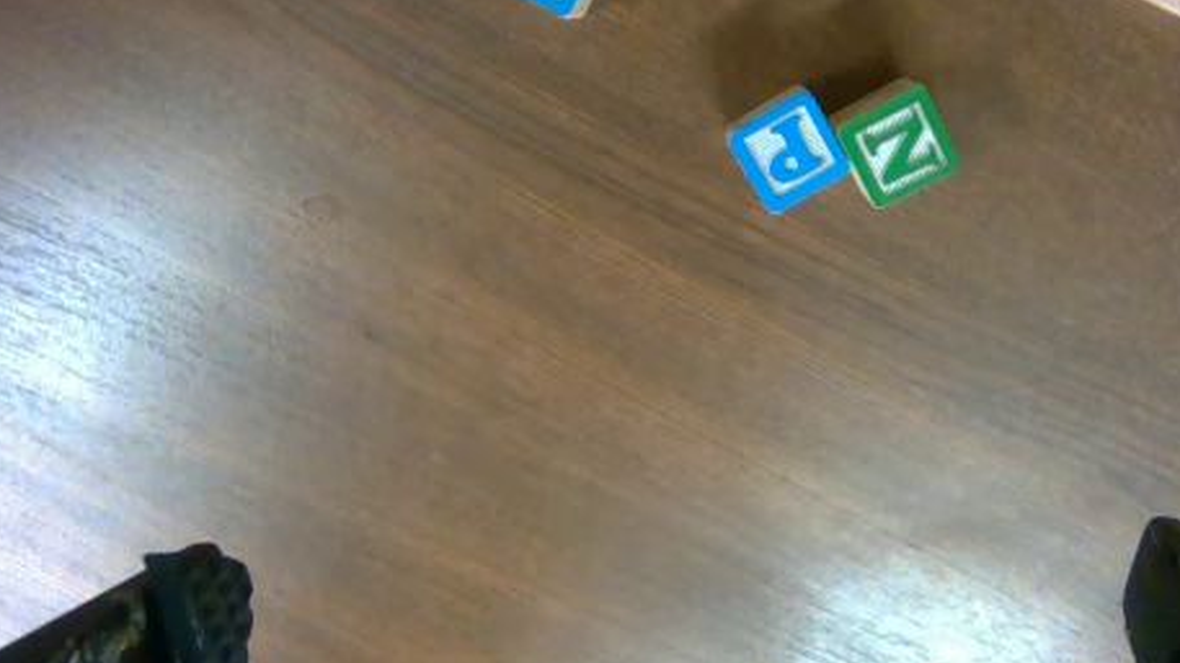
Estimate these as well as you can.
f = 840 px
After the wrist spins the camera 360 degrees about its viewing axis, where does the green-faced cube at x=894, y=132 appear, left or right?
Right.
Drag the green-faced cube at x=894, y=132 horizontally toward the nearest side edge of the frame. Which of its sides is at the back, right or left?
Left.
